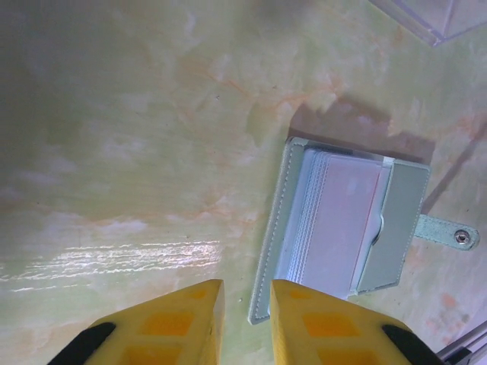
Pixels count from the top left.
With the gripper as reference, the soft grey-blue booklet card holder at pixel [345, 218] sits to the right.
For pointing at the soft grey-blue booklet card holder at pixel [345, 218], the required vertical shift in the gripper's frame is down.
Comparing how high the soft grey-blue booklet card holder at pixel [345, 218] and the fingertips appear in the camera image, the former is higher.
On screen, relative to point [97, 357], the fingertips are higher.
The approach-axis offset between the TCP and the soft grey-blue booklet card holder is 8cm.
